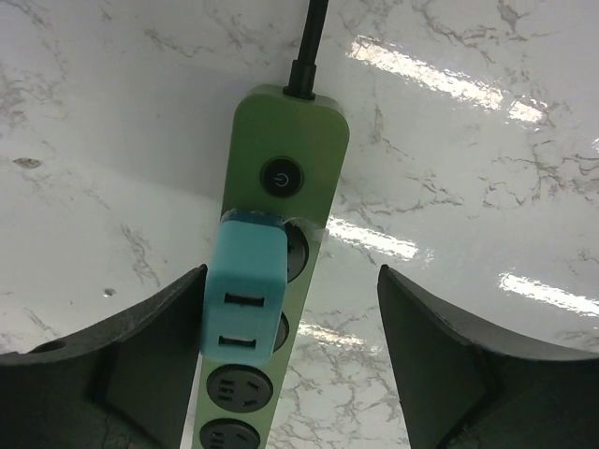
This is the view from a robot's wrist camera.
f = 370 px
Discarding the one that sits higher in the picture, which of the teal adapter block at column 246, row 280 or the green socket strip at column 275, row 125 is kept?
the teal adapter block

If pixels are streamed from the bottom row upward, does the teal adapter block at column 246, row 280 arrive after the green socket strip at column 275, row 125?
no

